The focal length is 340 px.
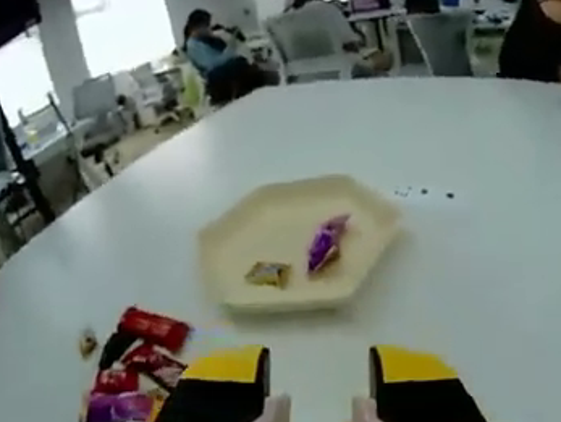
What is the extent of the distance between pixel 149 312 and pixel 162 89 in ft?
14.76

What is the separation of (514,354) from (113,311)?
0.40 metres

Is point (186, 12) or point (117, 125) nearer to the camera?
point (117, 125)

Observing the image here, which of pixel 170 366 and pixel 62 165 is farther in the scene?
pixel 62 165

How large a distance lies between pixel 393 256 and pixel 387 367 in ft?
0.78

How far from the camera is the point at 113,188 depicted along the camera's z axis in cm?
68.8

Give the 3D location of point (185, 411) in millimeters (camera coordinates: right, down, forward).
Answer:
(-24, 47, 69)

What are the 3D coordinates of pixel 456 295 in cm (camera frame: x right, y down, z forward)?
(14.6, 7.3, 25.5)

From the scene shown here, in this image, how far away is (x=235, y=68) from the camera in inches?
96.46

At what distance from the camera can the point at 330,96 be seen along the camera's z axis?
854 millimetres

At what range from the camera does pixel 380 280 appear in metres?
0.30

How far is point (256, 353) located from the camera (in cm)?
10.0

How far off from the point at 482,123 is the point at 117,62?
5321mm

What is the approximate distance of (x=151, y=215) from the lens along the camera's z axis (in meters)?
0.53

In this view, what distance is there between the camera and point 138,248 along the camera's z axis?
1.494 ft

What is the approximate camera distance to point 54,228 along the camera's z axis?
0.60 metres

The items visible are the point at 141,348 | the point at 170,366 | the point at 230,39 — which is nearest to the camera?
the point at 170,366

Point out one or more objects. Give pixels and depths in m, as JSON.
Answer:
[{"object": "small sweet", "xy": [267, 272], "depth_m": 0.331}, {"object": "purple sweet", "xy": [322, 244], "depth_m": 0.322}]
